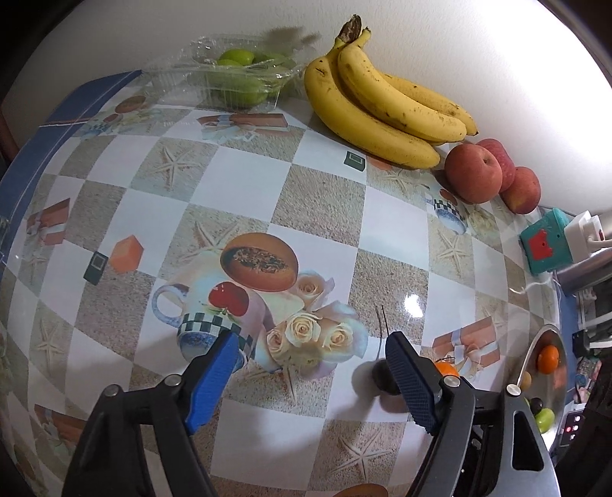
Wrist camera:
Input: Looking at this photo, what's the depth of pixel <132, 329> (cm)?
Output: about 12.2cm
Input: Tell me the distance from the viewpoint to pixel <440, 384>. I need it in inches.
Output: about 2.8in
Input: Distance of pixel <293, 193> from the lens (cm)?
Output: about 17.7cm
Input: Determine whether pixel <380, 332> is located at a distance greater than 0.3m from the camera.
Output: no
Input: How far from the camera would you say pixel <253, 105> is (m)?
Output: about 0.202m
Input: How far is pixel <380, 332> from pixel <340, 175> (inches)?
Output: about 5.3in
